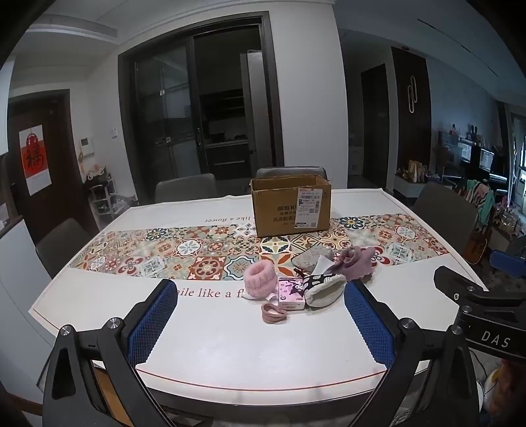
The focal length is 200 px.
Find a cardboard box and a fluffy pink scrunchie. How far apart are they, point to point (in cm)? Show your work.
Cardboard box: pixel (289, 205), depth ≈ 57.1 cm
Fluffy pink scrunchie: pixel (260, 278), depth ≈ 38.8 cm
Difference in the image plane ≈ 17.9 cm
Depth difference = 57.1 - 38.8 = 18.3 cm
Distance = √(difference in the image plane² + depth difference²) = √(17.9² + 18.3²) = 25.6 cm
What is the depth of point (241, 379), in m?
0.251
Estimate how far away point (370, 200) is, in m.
0.806
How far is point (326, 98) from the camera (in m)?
1.386
